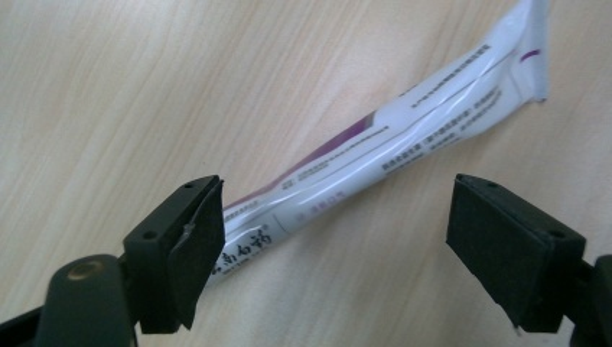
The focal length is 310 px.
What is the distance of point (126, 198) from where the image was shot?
0.175 meters

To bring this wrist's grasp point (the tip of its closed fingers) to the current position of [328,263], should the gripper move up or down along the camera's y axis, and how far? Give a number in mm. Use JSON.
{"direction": "down", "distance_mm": 36}

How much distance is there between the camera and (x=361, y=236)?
149 millimetres

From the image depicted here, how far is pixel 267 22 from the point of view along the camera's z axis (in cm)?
16.8

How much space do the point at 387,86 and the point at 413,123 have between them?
5.0 centimetres

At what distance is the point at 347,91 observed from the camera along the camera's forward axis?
15.7cm

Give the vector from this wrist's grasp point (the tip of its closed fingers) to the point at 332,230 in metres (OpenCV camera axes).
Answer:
(0.003, 0.020, 0.038)

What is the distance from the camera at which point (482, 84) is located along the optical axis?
10.8 cm

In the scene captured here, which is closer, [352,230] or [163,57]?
[352,230]

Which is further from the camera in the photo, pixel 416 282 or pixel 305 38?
pixel 305 38

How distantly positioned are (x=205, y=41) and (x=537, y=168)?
0.177 metres

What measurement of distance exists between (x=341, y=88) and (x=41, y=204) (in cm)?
18.8

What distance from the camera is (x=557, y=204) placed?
0.133m

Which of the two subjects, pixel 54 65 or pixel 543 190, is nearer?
pixel 543 190

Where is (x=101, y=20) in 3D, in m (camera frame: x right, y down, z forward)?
(-0.125, -0.093, 0.190)

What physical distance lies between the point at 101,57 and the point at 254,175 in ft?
0.403

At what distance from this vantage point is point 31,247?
0.184m

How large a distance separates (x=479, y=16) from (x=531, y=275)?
13.1 centimetres

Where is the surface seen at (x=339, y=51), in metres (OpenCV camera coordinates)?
(0.017, -0.062, 0.159)

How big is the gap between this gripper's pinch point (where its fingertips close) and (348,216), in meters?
0.041

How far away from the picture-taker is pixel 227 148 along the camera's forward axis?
0.166 metres

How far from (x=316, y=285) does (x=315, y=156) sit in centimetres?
6.7

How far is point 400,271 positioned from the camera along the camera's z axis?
0.144m

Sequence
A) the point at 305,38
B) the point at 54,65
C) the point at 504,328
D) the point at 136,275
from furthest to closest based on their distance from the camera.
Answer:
the point at 54,65 → the point at 305,38 → the point at 504,328 → the point at 136,275

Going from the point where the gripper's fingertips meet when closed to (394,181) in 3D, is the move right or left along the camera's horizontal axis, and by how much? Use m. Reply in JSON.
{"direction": "right", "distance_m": 0.032}

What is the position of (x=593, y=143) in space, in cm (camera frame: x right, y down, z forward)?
(12.3, -1.3, 13.3)

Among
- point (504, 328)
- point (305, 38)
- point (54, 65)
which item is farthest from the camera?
point (54, 65)
